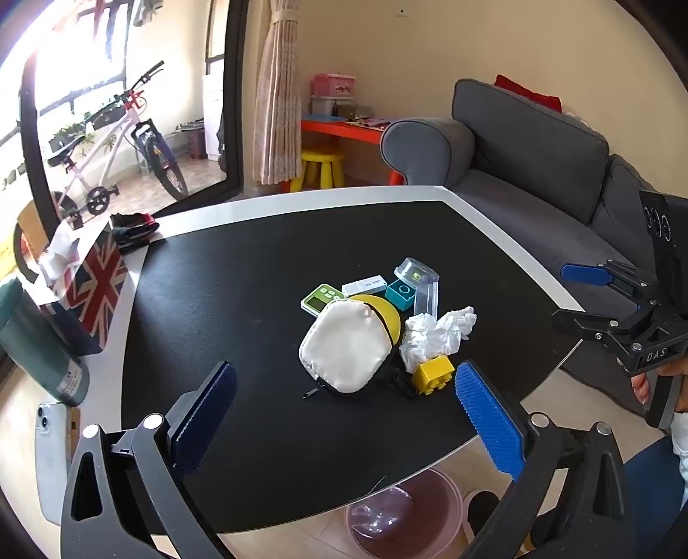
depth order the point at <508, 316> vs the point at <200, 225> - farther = The point at <200, 225>
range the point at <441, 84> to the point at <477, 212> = 110cm
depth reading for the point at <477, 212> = 58cm
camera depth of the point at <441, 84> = 107cm
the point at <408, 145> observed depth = 67cm
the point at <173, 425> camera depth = 6cm
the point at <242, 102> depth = 109cm
